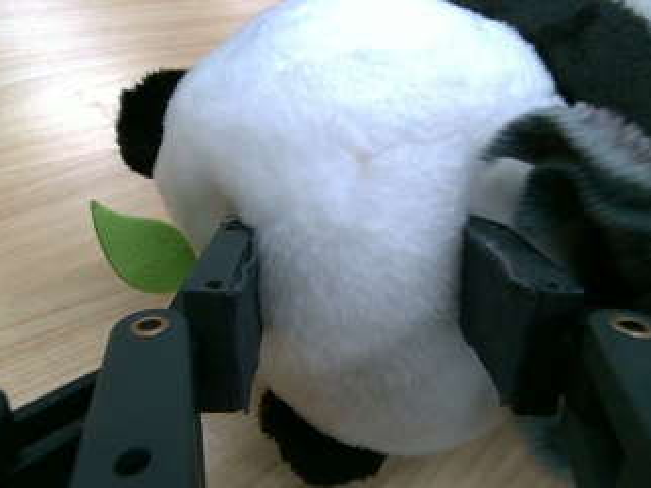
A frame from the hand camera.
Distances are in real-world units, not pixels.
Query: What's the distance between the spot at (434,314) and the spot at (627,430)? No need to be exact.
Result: roughly 0.04 m
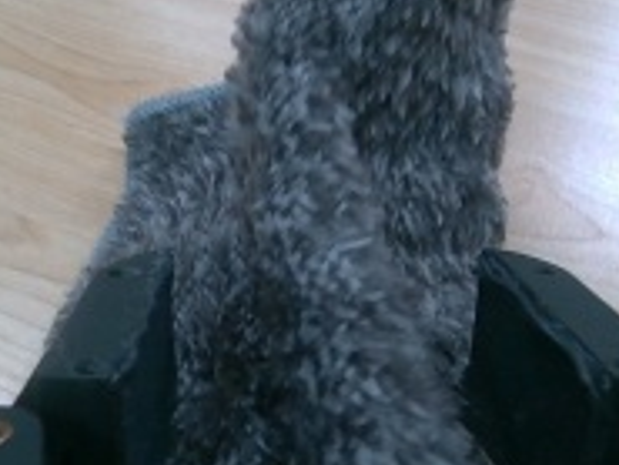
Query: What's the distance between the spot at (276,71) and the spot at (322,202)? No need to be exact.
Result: roughly 0.04 m
